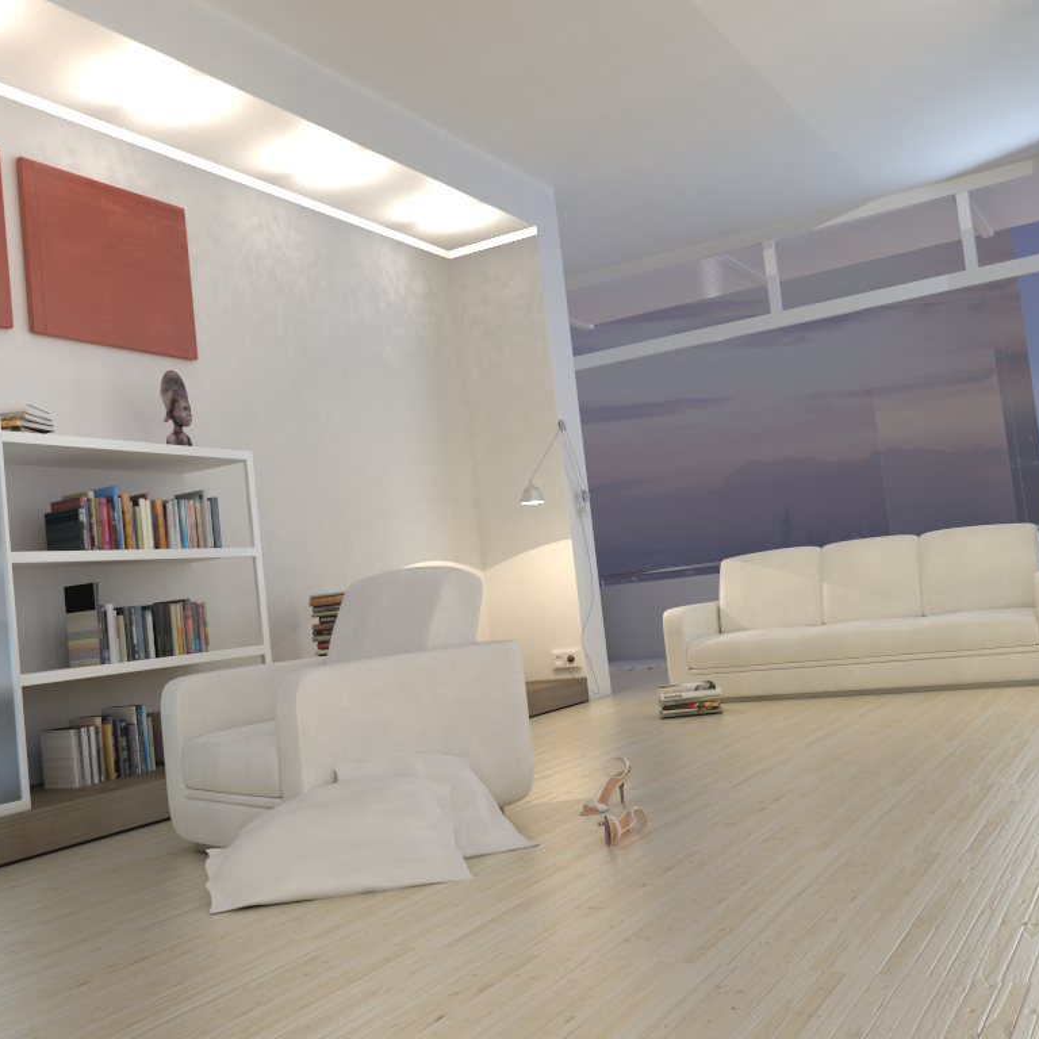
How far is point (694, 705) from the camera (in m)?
6.490
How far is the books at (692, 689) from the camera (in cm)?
651.5
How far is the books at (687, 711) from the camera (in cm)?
650.7
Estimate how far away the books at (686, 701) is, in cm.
651.0
